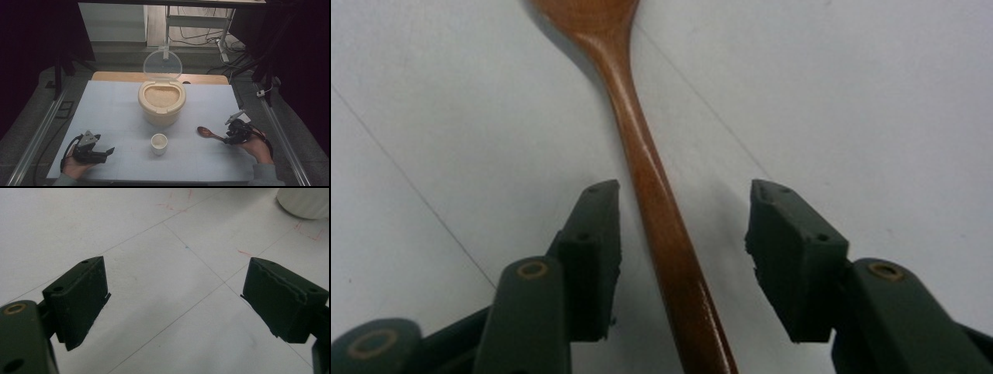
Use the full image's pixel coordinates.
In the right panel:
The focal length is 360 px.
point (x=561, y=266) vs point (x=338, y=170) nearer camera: point (x=561, y=266)
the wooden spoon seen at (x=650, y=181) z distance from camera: 4.6 in
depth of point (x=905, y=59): 5.1 in
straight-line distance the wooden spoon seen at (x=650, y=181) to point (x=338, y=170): 4.2 in
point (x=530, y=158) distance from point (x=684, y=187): 2.1 in
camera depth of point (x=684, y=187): 4.9 in
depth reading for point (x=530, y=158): 4.8 in
